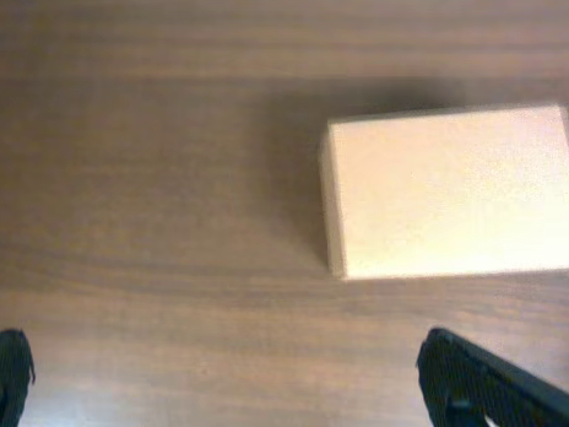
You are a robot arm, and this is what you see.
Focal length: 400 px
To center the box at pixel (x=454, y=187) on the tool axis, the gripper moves 7.3 in to the right and 2.2 in down.
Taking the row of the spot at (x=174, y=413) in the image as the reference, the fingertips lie above it.
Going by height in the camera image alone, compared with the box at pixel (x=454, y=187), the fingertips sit lower.
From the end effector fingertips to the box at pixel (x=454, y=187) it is 11.8 in.
